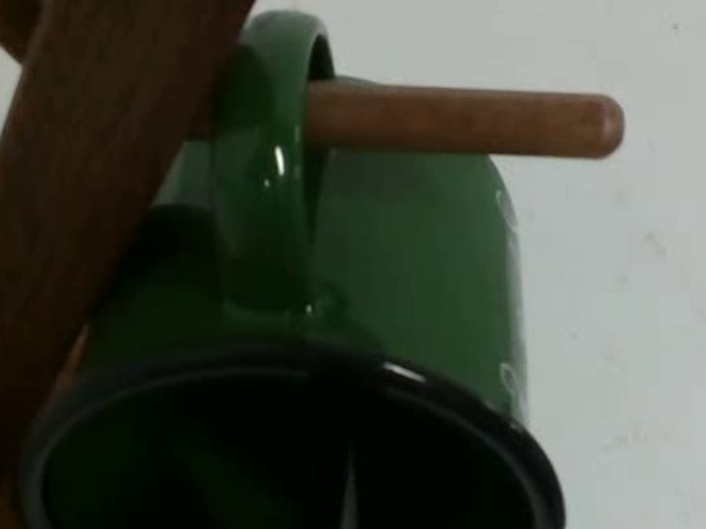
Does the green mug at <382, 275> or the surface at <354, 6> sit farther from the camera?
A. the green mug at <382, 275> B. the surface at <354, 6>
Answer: B
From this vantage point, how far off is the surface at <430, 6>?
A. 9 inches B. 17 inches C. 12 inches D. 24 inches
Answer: B
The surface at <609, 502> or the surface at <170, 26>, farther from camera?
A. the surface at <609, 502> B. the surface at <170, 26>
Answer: A
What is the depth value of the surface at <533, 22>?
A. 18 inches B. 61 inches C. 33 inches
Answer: A
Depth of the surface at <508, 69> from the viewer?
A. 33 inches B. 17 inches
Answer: B
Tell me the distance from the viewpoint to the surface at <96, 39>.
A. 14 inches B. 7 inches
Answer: B
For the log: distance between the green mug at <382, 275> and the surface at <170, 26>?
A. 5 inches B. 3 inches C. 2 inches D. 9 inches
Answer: C
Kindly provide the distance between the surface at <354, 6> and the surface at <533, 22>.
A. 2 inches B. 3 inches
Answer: B
